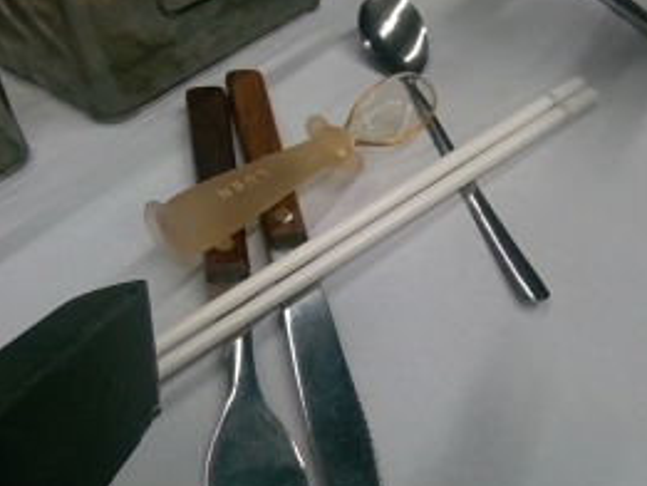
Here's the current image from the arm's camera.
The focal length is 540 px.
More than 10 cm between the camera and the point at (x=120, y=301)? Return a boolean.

False

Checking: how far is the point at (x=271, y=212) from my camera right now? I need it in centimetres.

It's 17.9 cm away.

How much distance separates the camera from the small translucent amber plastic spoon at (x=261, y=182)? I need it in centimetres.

Looks like 17.0 cm.

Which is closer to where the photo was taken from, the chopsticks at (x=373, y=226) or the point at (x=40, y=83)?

Closer: the chopsticks at (x=373, y=226)

